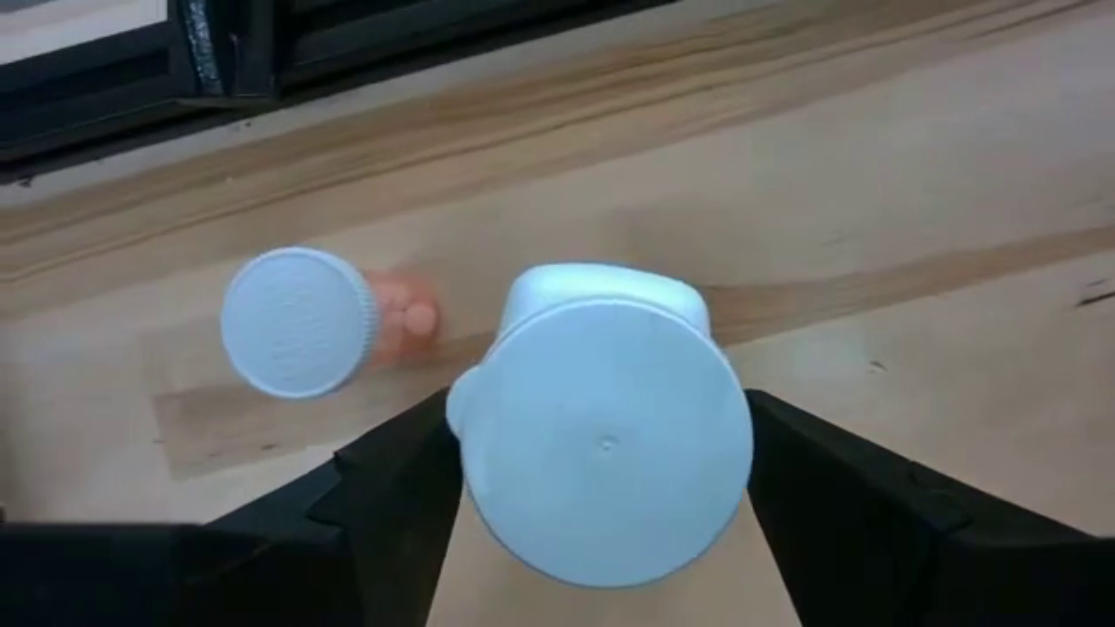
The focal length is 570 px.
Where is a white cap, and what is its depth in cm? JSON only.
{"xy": [300, 316], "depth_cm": 9.3}
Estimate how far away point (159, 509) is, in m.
0.158
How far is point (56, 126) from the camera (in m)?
0.141
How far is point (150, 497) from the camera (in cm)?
15.8
